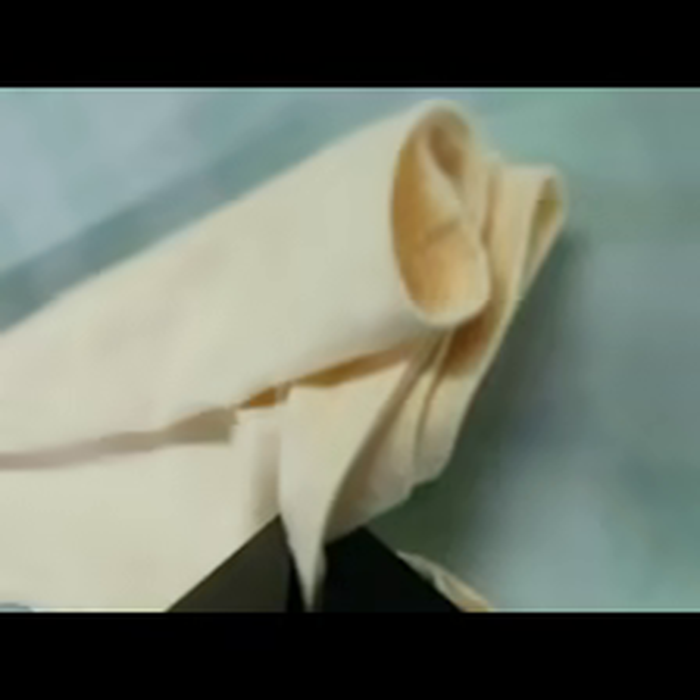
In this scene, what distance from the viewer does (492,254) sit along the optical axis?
0.131 meters

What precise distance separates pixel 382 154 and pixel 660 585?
98 mm

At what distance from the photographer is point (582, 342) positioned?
137mm

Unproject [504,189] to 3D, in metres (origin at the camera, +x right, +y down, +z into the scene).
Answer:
(0.036, -0.036, 0.128)

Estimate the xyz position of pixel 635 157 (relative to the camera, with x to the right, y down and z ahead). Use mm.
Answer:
(53, -37, 115)

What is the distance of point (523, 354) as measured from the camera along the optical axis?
0.486 feet

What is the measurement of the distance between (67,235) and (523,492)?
0.549 ft

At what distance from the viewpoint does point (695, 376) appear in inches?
4.77

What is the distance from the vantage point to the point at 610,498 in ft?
0.472

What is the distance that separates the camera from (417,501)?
17.7cm

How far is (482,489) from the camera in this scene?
0.545ft

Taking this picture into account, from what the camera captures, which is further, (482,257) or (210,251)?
(210,251)

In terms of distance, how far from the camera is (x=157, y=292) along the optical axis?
192mm

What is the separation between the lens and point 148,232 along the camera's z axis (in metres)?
0.213

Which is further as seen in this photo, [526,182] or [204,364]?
[204,364]

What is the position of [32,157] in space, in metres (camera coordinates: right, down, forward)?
(-0.086, -0.074, 0.229)

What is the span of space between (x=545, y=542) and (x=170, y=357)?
10.5cm

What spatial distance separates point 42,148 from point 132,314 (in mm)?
69

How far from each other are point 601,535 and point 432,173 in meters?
0.081

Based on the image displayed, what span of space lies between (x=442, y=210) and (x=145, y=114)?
0.317 feet
